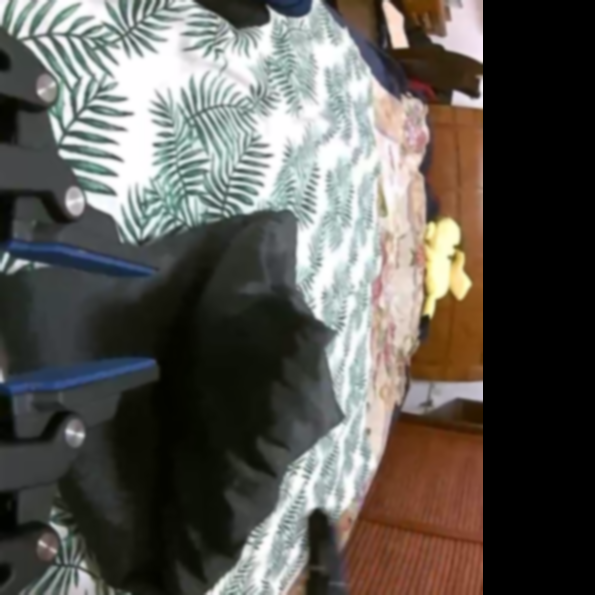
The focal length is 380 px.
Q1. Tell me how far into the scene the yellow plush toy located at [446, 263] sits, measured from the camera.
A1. 159.7 centimetres

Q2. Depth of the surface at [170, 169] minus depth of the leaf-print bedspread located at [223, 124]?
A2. -5.1 centimetres

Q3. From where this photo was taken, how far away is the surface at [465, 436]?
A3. 156.0 centimetres

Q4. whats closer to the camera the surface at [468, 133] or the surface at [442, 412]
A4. The surface at [468, 133]

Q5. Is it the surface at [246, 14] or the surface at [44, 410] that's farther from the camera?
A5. The surface at [246, 14]

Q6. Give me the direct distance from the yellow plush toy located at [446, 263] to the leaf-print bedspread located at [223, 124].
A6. 159.7 centimetres

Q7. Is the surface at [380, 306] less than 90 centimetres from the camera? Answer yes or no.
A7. No

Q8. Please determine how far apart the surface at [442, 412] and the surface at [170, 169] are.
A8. 222.1 centimetres

